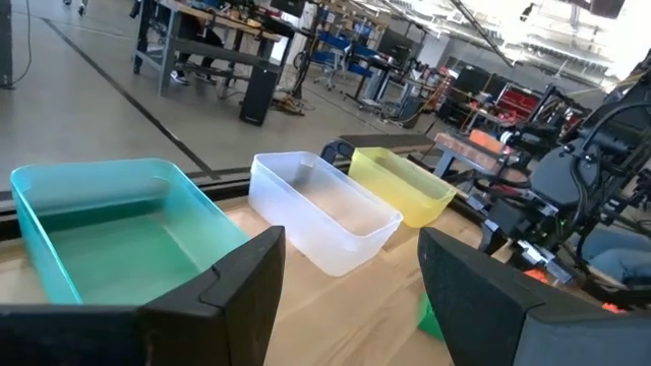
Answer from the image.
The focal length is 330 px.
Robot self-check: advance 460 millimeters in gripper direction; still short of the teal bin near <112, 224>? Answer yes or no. No.
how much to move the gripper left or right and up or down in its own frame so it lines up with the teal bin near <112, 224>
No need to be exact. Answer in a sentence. Move the gripper 223 millimeters to the left and 89 millimeters down.
